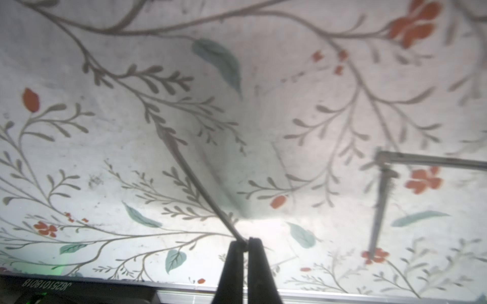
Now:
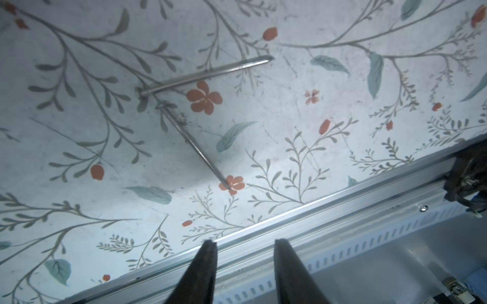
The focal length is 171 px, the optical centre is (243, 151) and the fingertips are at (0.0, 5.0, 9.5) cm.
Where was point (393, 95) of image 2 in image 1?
out of view
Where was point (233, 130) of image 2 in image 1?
[422, 214]
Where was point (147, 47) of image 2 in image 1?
[421, 122]
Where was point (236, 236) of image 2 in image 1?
[330, 296]
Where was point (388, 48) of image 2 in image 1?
out of view
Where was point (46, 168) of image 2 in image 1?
[242, 183]
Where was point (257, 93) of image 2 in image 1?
[475, 193]
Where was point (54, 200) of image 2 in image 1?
[224, 208]
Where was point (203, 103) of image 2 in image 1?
[419, 183]
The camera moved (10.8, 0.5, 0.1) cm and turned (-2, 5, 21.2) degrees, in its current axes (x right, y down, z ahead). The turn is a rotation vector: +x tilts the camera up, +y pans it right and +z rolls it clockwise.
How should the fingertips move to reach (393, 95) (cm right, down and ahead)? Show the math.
Match in image 1: out of view, so can't triangulate
Estimated depth ~ 12.5 cm
Right of the camera ~ 11.0 cm
Down from the camera ~ -3.9 cm
From the fingertips = (right, down, depth) - fingertips = (11.0, -3.9, 12.5) - (0.0, 5.0, 9.5) = (11.0, -8.9, 3.0) cm
Would the fingertips close on that exact spot? no
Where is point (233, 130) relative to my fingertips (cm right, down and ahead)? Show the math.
Match in image 1: (422, 214)
Lens distortion: small
With the camera's turn undone = (422, 214) rotated by (2, -5, -21.2) degrees = (401, 143)
Shift in x = 401 - 233 = 168 px
Pixels from centre = 401 - 243 = 158 px
Depth = (focal length * move right - pixels from centre * move ahead) / shift = (171 * 10.8 - 158 * 0.1) / 168 = (1846.8 - 15.8) / 168 = 1831 / 168 = 10.9 cm
Right of the camera = (x - centre x) * depth / focal length = (233 - 243) * 10.9 / 171 = -0.6 cm
Down from the camera = (y - centre y) * depth / focal length = (130 - 151) * 10.9 / 171 = -1.3 cm
From the fingertips = (right, down, depth) - fingertips = (-0.6, -1.3, 10.9) - (0.0, 5.0, 9.5) = (-0.6, -6.3, 1.4) cm
Would the fingertips close on that exact spot? no
